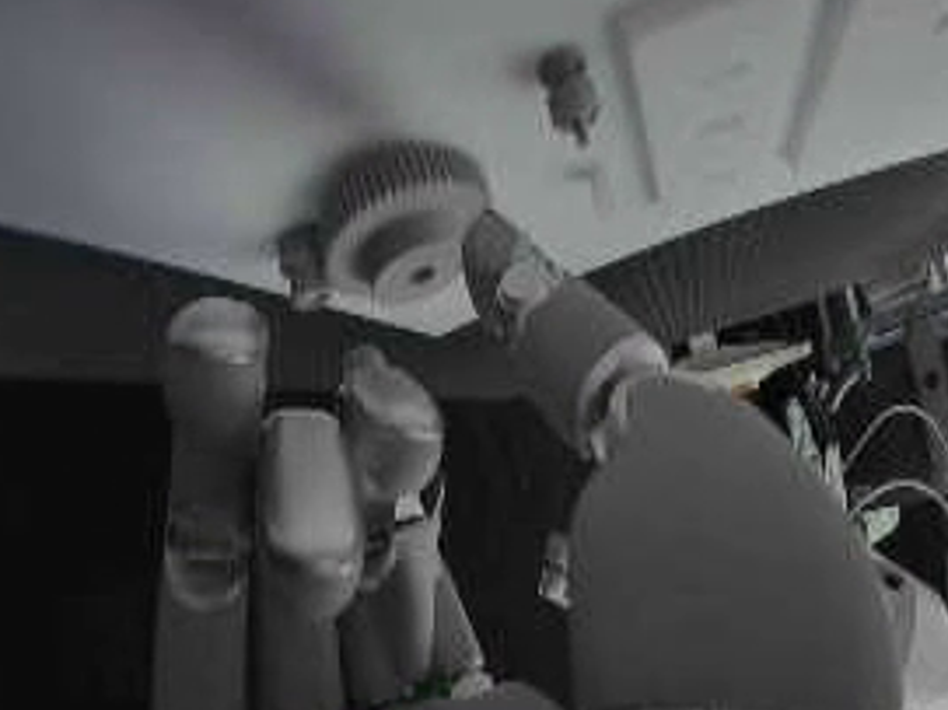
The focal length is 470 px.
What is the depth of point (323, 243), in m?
0.142
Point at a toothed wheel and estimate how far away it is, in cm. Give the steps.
Pixel: (393, 225)
Edge pixels: (402, 145), (402, 302)
Apparent size = 302 - 145 = 157 px
Physical size: about 4.6 cm
Depth = focal length * physical size / apparent size = 470 * 4.6 / 157 = 13.8 cm
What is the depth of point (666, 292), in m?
0.377
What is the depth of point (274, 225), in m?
0.149
